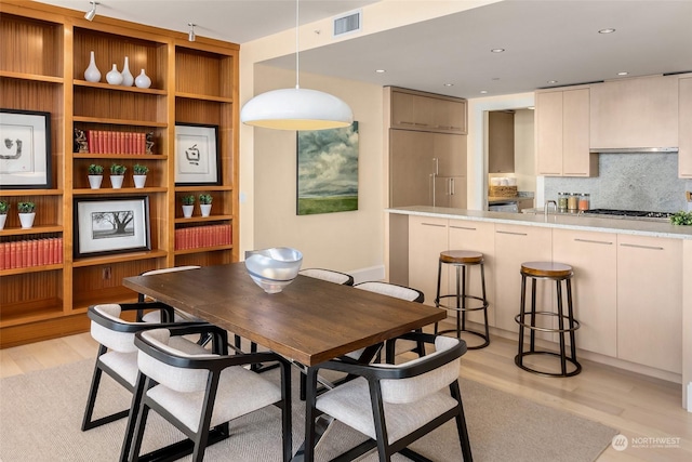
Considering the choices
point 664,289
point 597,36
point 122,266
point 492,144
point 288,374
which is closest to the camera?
point 288,374

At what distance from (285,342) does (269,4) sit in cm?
289

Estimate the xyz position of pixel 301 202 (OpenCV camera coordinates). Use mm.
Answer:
(-478, -300, 5516)

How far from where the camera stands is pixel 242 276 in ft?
10.7

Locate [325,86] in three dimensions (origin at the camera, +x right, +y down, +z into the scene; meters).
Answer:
(-0.22, -1.57, 5.62)

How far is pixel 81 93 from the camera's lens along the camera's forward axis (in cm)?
439

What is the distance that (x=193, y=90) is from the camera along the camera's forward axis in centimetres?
509

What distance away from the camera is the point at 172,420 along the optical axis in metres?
2.07

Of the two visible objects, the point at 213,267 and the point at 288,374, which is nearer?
the point at 288,374

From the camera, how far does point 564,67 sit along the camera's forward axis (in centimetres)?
518

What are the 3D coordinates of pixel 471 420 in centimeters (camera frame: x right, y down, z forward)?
(69, 103, 282)

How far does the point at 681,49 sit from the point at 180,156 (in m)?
4.56

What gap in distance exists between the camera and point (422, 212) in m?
4.60

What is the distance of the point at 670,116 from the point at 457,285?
328 centimetres

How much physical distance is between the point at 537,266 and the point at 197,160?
10.7 feet

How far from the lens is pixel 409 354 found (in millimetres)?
3820

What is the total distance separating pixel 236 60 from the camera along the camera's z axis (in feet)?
16.8

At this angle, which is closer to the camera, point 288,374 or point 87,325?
point 288,374

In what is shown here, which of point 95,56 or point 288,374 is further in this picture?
point 95,56

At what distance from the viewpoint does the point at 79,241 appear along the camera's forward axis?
434cm

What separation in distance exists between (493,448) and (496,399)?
564 millimetres

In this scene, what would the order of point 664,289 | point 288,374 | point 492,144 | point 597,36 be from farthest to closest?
point 492,144 → point 597,36 → point 664,289 → point 288,374

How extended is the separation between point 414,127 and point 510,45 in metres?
2.39
